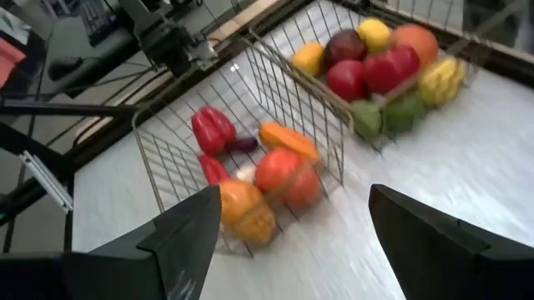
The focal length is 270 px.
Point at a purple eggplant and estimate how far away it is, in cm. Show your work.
Position in the image: (244, 145)
Endpoints: (226, 147), (257, 143)
Apparent size = sqrt((257 - 226)^2 + (147 - 143)^2) = 31 px
Actual size ≈ 5.5 cm
Distance = focal length * actual size / apparent size = 270 * 5.5 / 31 = 47.9 cm
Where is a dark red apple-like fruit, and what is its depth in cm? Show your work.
Position in the image: (345, 48)
Endpoints: (324, 52), (364, 41)
Apparent size = sqrt((364 - 324)^2 + (52 - 41)^2) = 41 px
Actual size ≈ 6.5 cm
Distance = focal length * actual size / apparent size = 270 * 6.5 / 41 = 42.8 cm
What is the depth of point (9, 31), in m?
2.810
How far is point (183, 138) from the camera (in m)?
0.563
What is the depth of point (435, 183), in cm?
33.0
